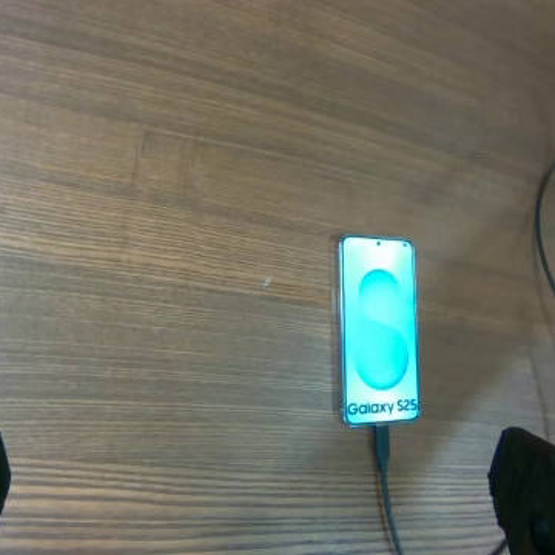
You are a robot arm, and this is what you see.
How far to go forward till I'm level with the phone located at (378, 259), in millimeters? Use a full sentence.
The forward offset of the phone from the gripper's fingertips along the gripper's axis is 293mm.
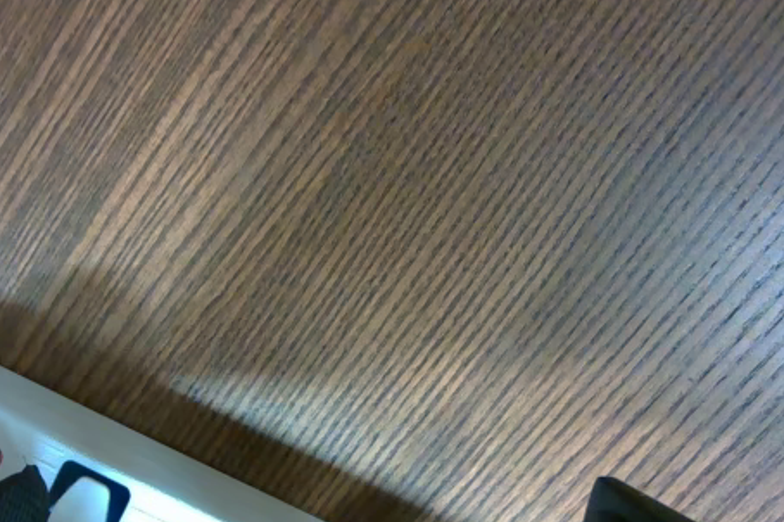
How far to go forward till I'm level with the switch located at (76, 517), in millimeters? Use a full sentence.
The forward offset of the switch located at (76, 517) from the gripper's fingertips along the gripper's axis is 11mm.
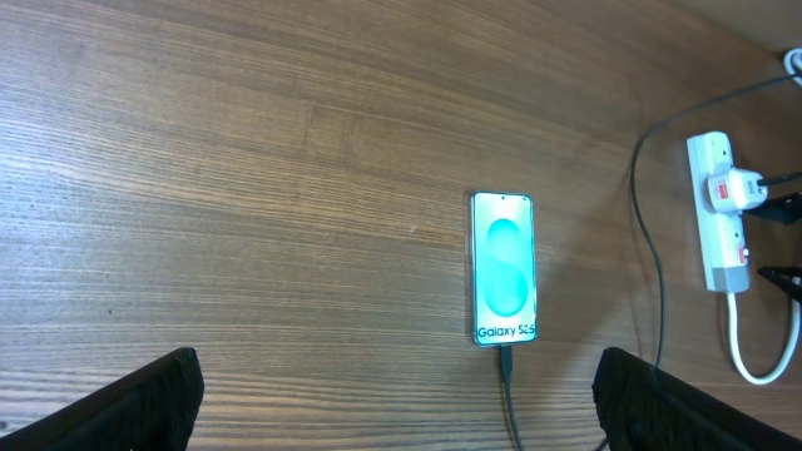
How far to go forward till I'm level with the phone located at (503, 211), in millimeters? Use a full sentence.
The forward offset of the phone from the gripper's fingertips along the gripper's axis is 294mm.
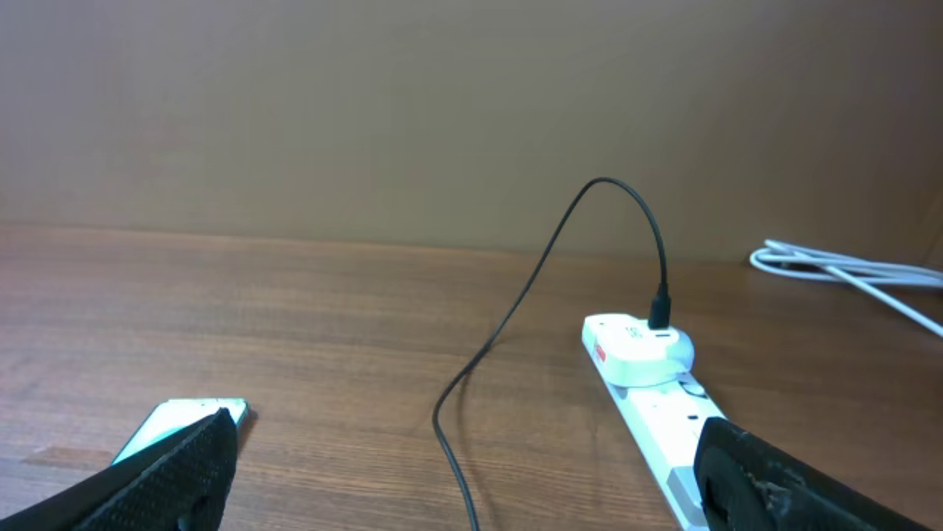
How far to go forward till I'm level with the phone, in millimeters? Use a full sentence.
The forward offset of the phone from the gripper's fingertips along the gripper's axis is 193mm.
